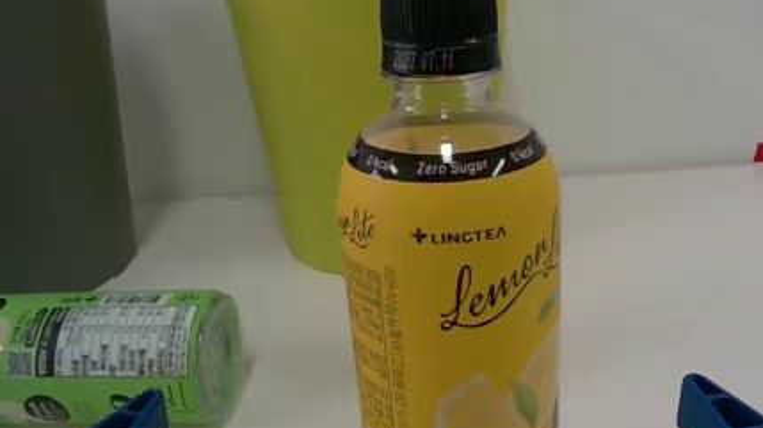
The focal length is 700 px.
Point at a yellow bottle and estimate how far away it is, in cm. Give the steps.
Location: (452, 332)
Edge pixels: (349, 315), (559, 315)
Size in pixels = 559 - 349 = 210 px
True size ≈ 5.9 cm
Depth = focal length * true size / size in pixels = 700 * 5.9 / 210 = 19.7 cm
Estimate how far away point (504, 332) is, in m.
0.183
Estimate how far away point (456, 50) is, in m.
0.171
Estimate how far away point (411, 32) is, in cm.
17.1
